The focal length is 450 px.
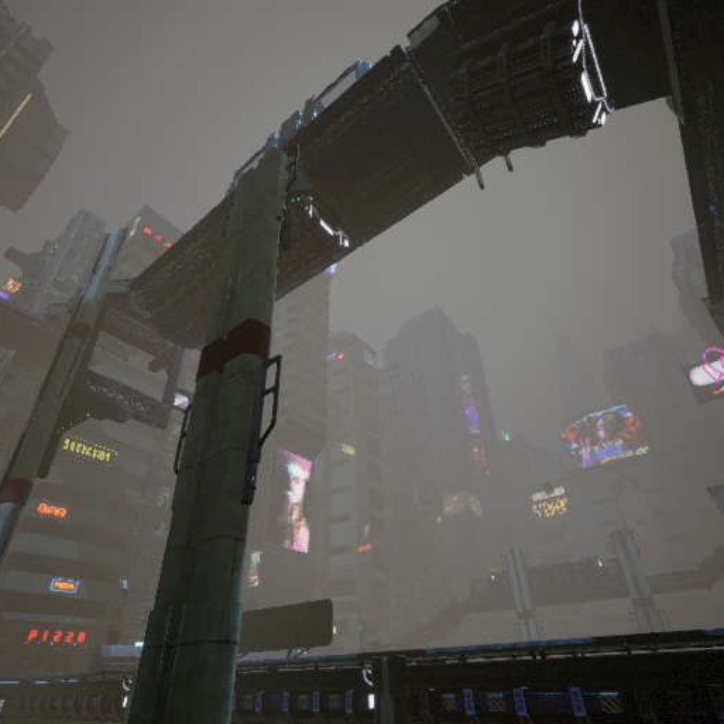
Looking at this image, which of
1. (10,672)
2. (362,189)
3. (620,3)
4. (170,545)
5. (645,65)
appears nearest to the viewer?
(170,545)

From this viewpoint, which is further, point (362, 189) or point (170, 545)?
point (362, 189)

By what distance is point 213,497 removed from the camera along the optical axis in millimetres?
9013

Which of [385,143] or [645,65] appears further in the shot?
[385,143]

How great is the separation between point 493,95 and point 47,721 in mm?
39434

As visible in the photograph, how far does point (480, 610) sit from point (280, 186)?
6796 centimetres

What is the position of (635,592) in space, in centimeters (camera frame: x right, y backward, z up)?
(3239, -5222, -2744)

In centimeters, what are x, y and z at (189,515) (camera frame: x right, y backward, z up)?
(-366, -926, -327)

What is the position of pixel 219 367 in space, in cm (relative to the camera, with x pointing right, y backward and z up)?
(-369, -1155, -18)

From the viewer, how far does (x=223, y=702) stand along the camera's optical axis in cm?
691

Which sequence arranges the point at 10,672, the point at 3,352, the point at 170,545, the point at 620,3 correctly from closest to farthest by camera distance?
the point at 170,545, the point at 620,3, the point at 10,672, the point at 3,352

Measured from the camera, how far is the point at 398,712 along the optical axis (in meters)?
11.9

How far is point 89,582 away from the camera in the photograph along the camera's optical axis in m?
38.5

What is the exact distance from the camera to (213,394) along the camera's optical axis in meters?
11.1

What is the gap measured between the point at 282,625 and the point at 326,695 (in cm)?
1015

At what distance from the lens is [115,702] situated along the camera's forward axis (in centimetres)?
1925

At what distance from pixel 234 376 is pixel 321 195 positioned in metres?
11.1

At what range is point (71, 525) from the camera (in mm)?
39599

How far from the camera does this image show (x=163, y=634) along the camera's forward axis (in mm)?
7928

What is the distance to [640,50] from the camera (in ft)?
45.9

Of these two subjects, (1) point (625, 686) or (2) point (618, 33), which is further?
(2) point (618, 33)

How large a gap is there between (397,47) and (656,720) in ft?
67.0

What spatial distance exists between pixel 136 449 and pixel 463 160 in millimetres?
43901
